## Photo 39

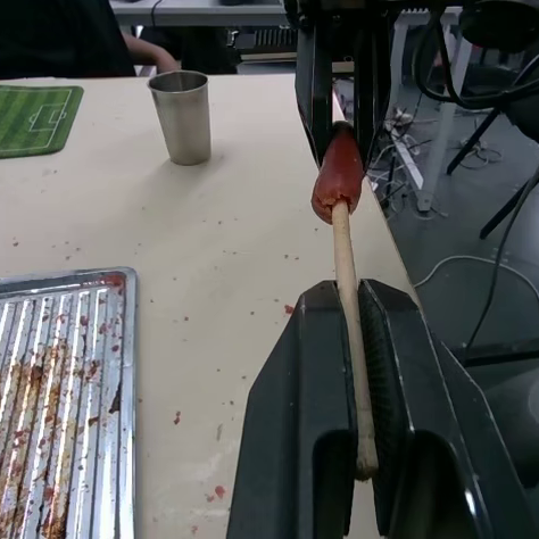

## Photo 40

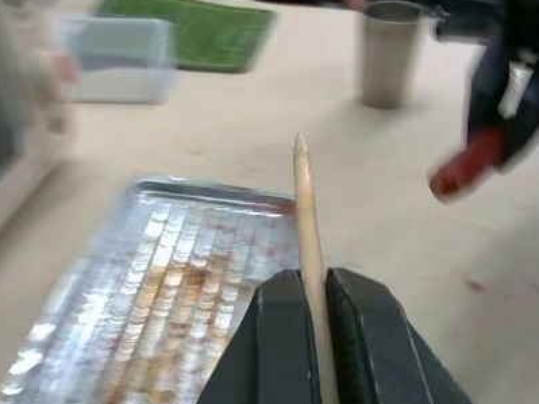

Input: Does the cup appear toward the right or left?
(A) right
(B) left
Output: (A)
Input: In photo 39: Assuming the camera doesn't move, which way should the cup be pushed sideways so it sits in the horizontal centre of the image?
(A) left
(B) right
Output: (B)
